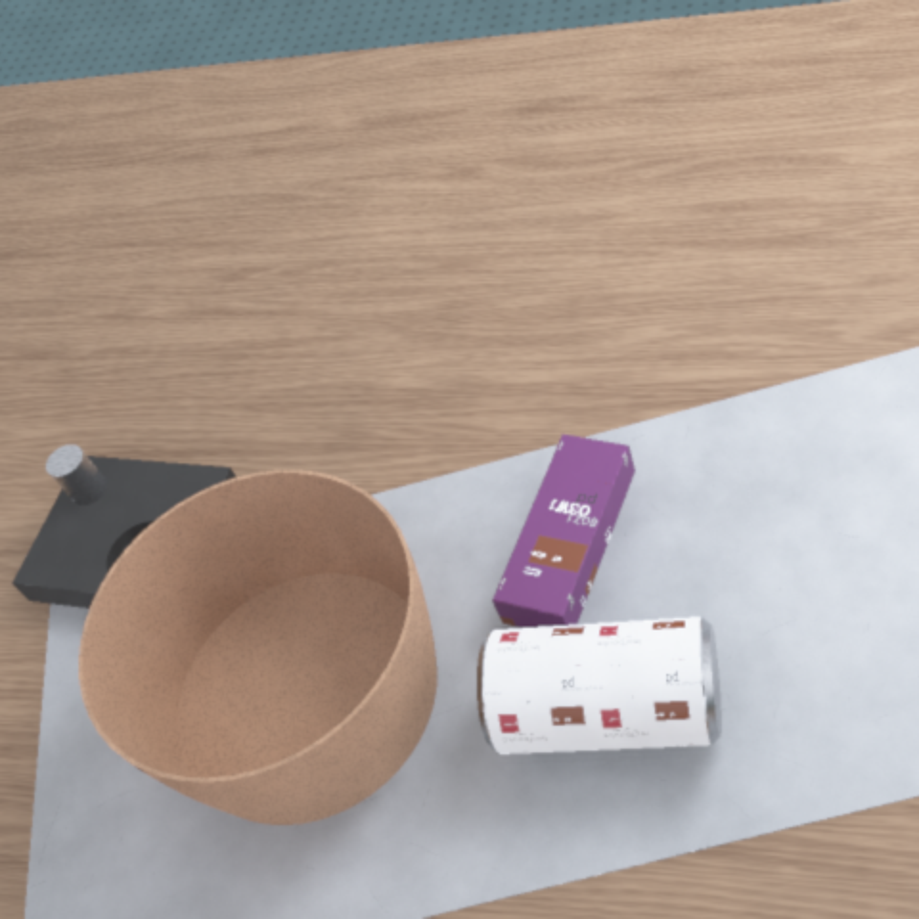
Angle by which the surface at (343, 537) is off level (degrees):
81 degrees
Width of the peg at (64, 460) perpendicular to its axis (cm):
2.6 cm
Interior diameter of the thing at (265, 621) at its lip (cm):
18.3 cm
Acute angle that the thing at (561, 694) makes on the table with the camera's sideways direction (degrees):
5 degrees
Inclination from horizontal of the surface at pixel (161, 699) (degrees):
79 degrees
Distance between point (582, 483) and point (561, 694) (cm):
15.7 cm
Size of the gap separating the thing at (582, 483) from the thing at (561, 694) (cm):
1.4 cm
